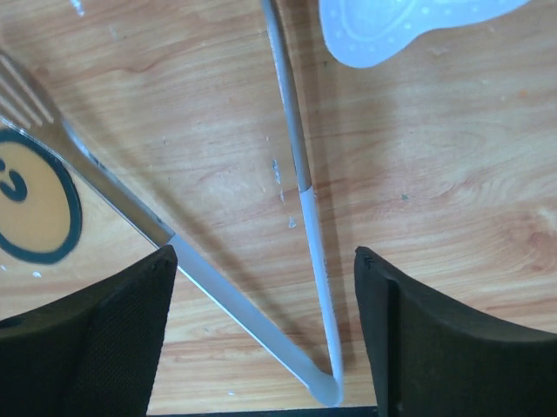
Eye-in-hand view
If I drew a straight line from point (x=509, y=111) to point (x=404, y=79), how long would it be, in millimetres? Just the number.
54
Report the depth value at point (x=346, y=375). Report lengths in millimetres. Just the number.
255
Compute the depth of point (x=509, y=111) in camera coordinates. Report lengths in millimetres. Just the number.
180
